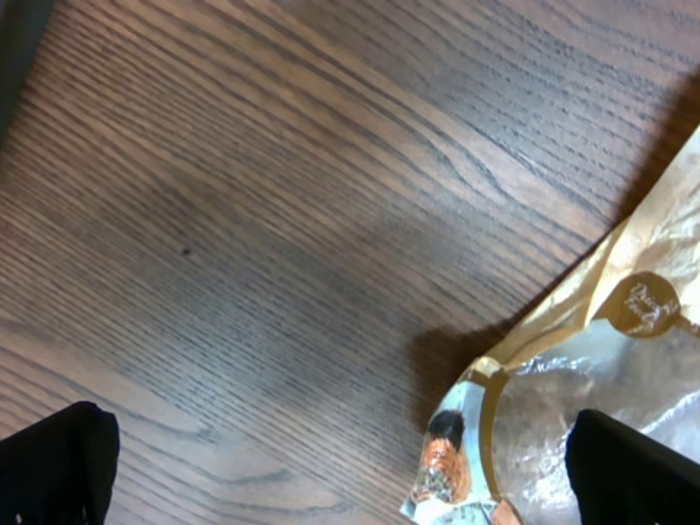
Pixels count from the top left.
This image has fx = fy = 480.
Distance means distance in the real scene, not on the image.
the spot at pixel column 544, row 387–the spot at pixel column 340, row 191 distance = 4.4 inches
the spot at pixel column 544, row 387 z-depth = 7.5 inches
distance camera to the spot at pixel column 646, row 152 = 6.9 inches
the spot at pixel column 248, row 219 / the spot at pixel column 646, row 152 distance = 5.9 inches
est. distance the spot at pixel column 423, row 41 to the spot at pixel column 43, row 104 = 5.7 inches
